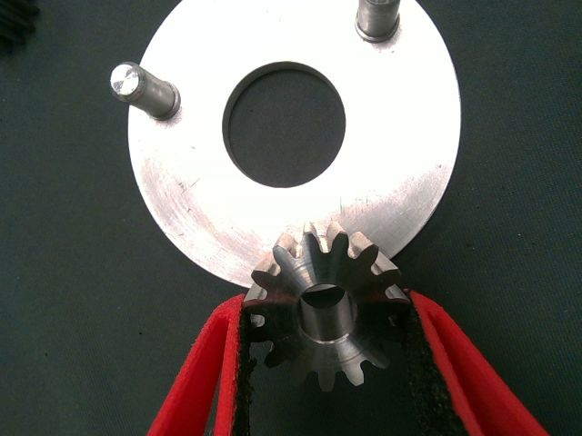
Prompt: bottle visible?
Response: No

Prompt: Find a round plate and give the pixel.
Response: 400,173

